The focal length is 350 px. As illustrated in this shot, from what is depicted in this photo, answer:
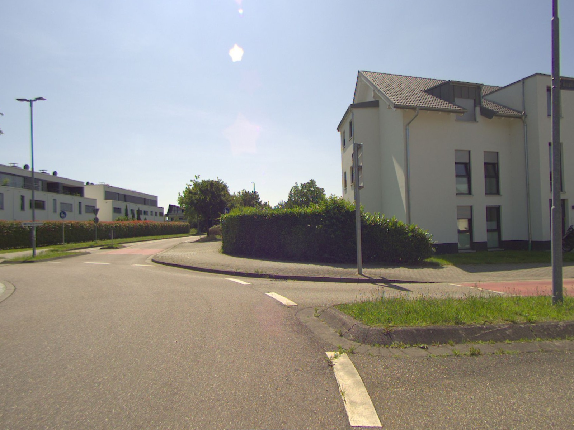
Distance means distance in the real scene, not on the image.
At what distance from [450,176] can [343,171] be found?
24.8ft

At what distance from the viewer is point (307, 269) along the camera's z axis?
11.4 m

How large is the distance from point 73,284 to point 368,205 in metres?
16.7

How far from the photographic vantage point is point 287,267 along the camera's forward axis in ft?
39.1

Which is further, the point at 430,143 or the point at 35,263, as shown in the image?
the point at 430,143

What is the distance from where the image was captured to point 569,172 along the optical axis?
19302 mm

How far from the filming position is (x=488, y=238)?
823 inches

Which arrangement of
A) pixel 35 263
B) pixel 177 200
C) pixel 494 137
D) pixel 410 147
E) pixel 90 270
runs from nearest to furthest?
pixel 90 270 < pixel 35 263 < pixel 410 147 < pixel 494 137 < pixel 177 200

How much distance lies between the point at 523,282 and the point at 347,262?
17.6 ft

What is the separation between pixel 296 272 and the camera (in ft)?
35.2

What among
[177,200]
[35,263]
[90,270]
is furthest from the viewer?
[177,200]

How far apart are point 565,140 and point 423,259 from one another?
12.1 meters

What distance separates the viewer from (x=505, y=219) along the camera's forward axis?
19739 mm

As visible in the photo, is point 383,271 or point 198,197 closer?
point 383,271

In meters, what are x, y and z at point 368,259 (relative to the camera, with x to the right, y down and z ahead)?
(3.13, 1.64, 13.77)

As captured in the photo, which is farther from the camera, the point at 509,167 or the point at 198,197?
the point at 198,197

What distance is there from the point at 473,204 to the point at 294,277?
42.2ft

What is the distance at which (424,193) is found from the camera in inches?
707

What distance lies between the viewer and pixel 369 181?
21624mm

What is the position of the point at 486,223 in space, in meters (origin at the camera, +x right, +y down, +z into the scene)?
(11.50, 0.48, 21.06)

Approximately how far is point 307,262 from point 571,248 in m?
13.2

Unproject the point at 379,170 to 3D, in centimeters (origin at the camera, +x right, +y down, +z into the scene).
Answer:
(548, -254, 2131)

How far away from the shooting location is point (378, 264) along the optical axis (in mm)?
12720
